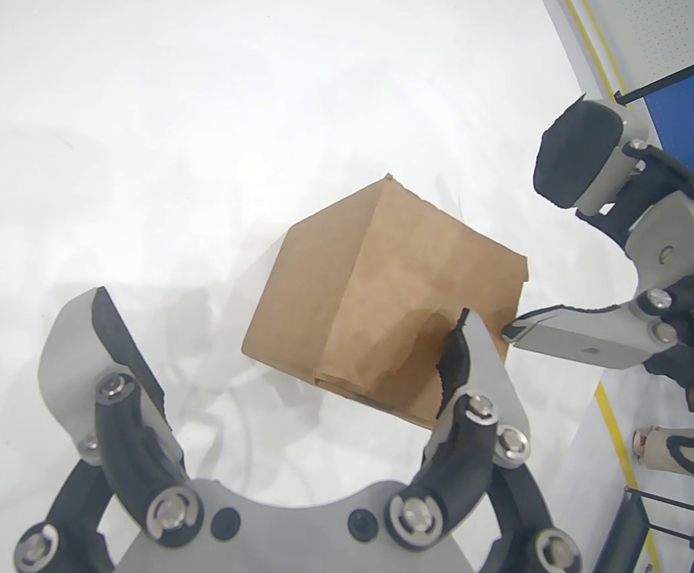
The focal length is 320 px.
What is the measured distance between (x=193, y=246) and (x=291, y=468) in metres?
0.135

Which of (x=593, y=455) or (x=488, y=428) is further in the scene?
(x=593, y=455)

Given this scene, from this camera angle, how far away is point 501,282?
0.473ft

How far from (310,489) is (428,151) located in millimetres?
257

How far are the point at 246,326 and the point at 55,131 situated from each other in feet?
0.417

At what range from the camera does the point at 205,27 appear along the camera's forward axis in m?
0.168

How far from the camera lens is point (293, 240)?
0.568 feet

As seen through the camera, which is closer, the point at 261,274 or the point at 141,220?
the point at 141,220

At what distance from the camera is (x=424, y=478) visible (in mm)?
67

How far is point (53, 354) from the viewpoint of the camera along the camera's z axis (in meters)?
0.062

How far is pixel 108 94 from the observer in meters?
0.136

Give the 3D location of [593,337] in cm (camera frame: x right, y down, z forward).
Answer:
(8.4, 1.7, 11.8)

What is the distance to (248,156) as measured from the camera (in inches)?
6.96

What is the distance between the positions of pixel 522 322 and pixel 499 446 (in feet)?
0.182

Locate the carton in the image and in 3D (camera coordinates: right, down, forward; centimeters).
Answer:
(384, 274), at (1.3, -0.4, 11.5)

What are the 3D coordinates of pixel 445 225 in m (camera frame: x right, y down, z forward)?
(0.039, -0.024, 0.134)

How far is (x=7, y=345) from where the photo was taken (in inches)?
4.17

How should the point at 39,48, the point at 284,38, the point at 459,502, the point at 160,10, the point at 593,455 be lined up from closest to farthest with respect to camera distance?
the point at 459,502
the point at 39,48
the point at 160,10
the point at 284,38
the point at 593,455
